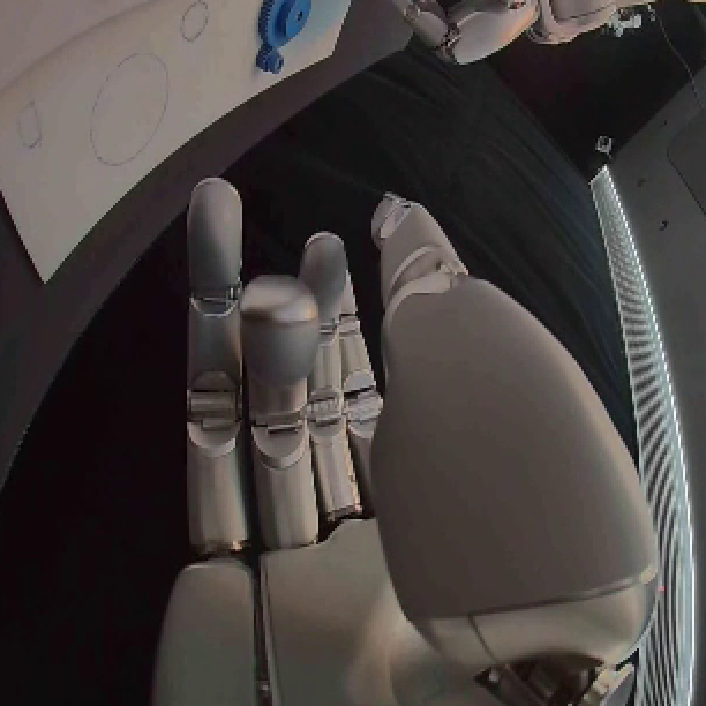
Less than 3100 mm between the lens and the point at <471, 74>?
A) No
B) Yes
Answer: B)
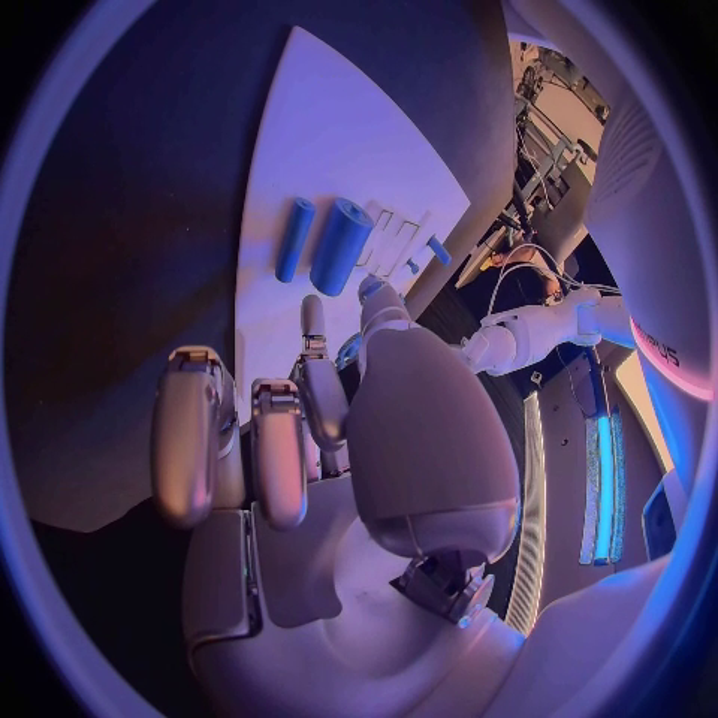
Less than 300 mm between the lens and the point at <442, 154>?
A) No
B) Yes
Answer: B)
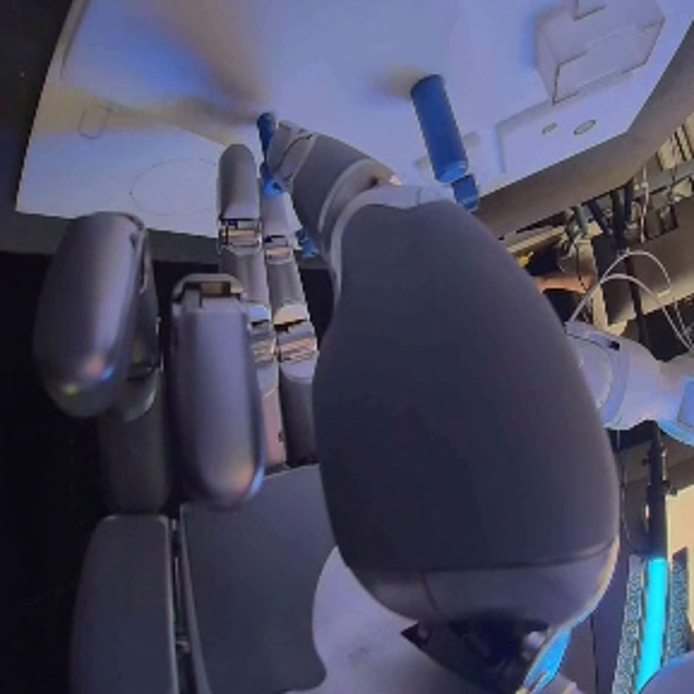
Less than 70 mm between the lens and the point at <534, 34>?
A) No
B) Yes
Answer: A)
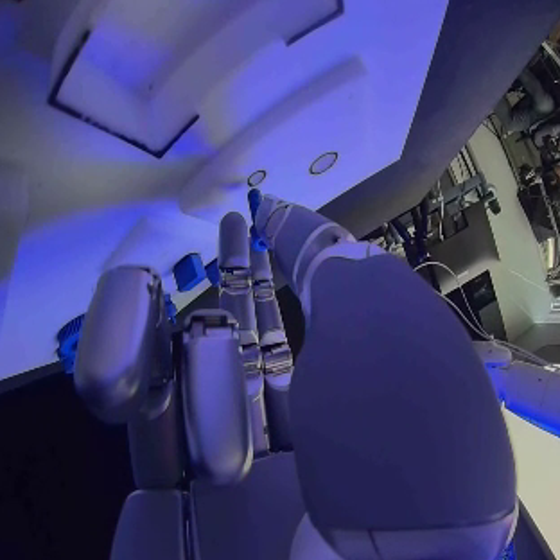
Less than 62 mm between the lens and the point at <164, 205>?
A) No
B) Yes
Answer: A)
